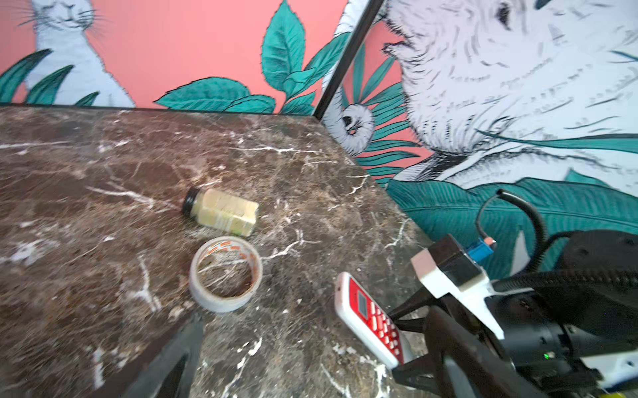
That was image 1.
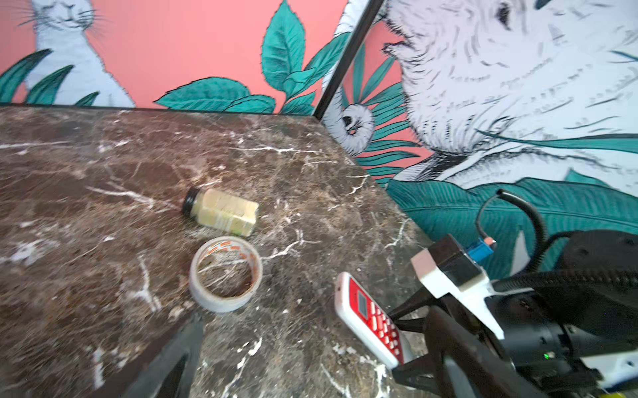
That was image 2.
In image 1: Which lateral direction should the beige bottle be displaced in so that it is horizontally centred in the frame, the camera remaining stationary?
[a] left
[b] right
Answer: b
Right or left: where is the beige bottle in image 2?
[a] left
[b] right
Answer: a
